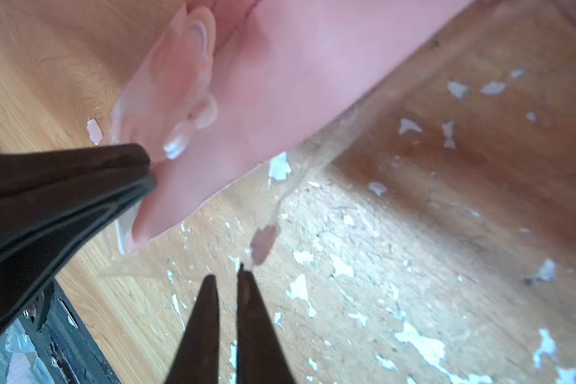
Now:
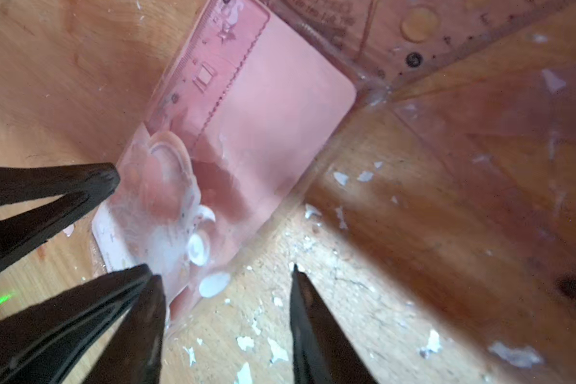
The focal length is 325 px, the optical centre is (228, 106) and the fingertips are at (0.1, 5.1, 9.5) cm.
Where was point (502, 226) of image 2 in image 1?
out of view
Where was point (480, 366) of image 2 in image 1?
out of view
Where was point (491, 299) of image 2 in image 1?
out of view
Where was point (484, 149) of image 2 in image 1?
out of view
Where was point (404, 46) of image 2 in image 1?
out of view
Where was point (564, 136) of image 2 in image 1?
out of view
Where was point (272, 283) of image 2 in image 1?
[344, 201]
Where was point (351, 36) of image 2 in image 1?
out of view
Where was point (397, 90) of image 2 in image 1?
out of view
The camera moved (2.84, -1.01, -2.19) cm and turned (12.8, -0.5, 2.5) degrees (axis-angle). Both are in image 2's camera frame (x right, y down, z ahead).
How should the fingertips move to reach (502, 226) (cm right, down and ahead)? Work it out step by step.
Same point in image 1: out of view, so can't triangulate
Depth by eye ≈ 9.0 cm
Right of the camera ≈ 7.7 cm
Down from the camera ≈ 3.1 cm
From the fingertips = (right, down, depth) − fingertips = (7.7, 3.1, 9.0) − (0.1, 5.1, 9.5) = (7.6, -2.0, -0.5) cm
Between the fingers? no
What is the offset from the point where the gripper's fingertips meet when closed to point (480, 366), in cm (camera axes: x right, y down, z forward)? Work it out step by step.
Same point in image 1: out of view, so can't triangulate
Depth by eye ≈ 9.4 cm
Right of the camera ≈ 7.3 cm
Down from the camera ≈ 7.1 cm
From the fingertips = (right, down, depth) − fingertips = (7.3, 7.1, 9.4) − (0.1, 5.1, 9.5) = (7.2, 2.0, -0.1) cm
Between the fingers? no
